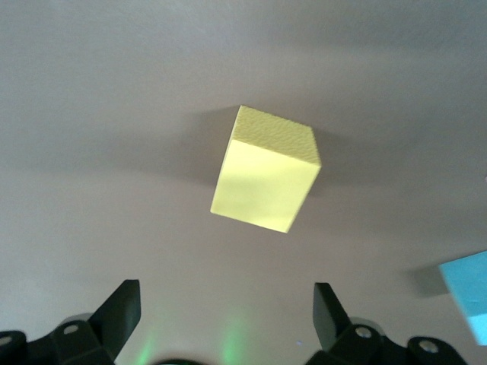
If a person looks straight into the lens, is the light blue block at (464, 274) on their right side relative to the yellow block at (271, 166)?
no
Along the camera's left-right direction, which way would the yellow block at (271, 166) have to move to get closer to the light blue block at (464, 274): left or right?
right
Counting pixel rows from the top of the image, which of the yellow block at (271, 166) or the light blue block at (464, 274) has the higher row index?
the light blue block
